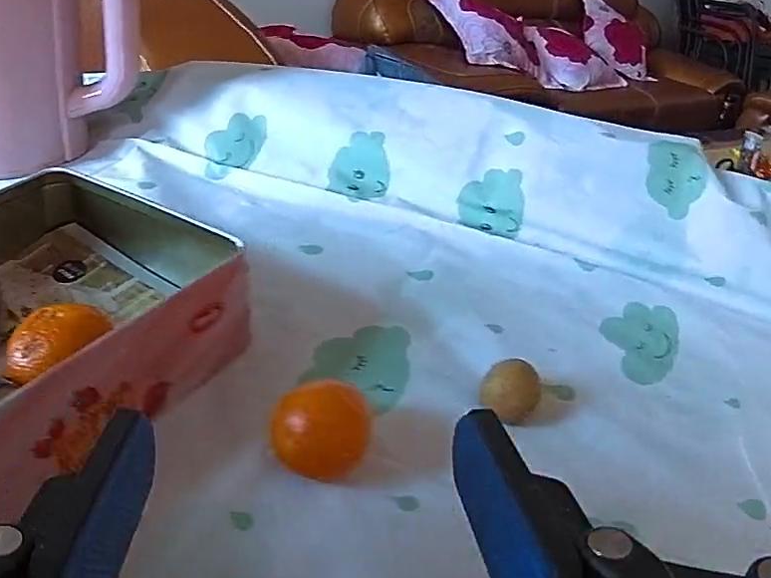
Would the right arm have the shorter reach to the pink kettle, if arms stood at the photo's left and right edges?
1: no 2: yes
1
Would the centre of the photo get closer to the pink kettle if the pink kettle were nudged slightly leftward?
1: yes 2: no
2
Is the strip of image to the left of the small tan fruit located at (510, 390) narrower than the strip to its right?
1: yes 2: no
2
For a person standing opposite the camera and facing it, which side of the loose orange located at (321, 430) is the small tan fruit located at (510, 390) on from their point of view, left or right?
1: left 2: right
1
